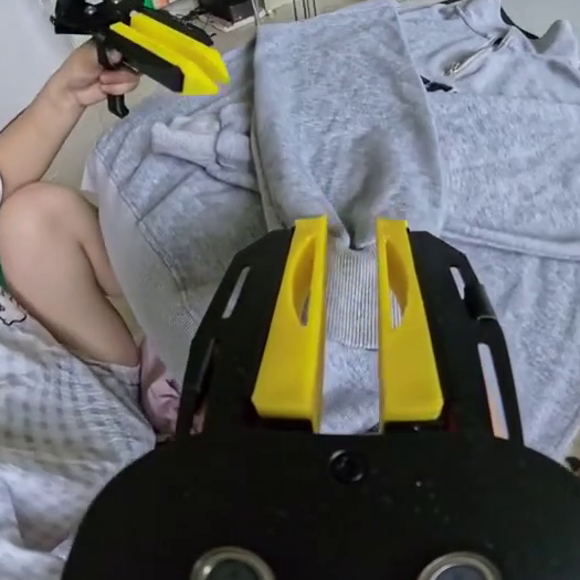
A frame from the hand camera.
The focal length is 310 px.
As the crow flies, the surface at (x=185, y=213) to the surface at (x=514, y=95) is 0.41 meters.
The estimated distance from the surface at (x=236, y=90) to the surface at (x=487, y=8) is 0.46 meters.
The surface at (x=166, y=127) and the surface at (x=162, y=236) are 0.13 meters apart.
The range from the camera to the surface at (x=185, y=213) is 0.28 meters.
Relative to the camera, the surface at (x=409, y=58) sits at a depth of 0.31 meters.
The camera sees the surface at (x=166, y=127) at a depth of 0.30 meters.
